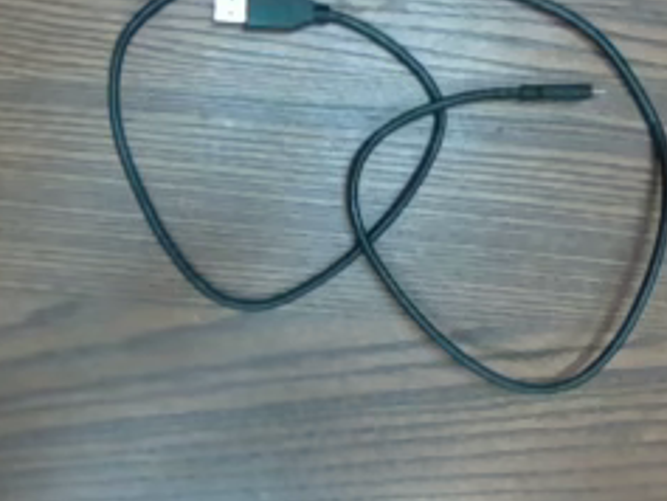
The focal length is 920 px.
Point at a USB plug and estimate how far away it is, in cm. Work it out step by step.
Pixel: (263, 7)
Edges: (212, 8), (327, 8)
Size in the image = 327 - 212 = 115 px
Actual size ≈ 4.8 cm
Distance from the camera = focal length × actual size / size in the image = 920 × 4.8 / 115 = 38.4 cm
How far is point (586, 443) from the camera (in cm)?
40.8
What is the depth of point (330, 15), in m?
0.38
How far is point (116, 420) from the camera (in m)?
0.40
